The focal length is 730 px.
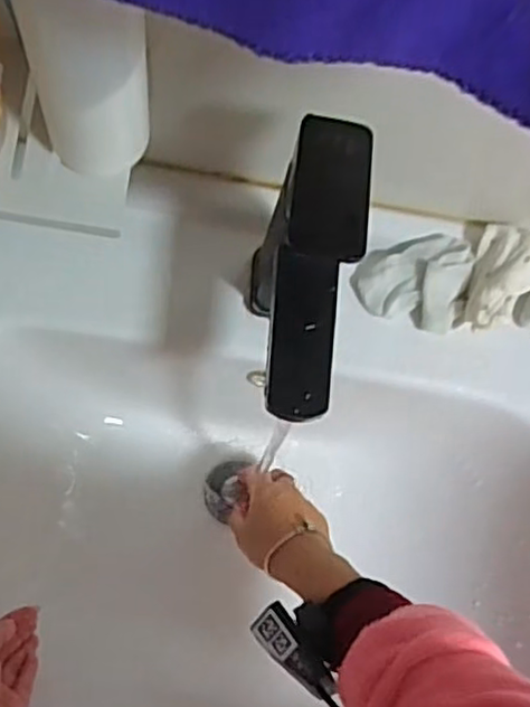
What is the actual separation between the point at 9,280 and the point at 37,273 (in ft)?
0.071

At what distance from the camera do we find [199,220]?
0.598 metres

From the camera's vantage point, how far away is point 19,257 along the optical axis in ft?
1.875

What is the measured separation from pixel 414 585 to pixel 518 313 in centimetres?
25.3

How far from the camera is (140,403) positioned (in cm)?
63.6

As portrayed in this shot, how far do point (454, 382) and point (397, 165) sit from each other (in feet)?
0.574

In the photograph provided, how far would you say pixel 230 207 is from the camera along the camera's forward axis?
601mm

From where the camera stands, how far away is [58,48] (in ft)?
1.283

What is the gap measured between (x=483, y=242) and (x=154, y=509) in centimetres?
34.5

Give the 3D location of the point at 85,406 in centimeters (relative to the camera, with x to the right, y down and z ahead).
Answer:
(-15.0, 4.8, 60.0)

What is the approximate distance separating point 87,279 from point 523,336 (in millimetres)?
349

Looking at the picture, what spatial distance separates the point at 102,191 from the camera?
46.3 cm

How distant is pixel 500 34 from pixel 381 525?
509 mm

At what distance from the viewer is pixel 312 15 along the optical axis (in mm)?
240

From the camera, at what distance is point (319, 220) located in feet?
1.499

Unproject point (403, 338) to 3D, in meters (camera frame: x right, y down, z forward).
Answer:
(0.108, -0.005, 0.603)

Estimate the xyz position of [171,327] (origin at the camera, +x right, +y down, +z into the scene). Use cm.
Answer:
(-7.5, -1.5, 58.7)

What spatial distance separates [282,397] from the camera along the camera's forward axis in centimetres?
46.3
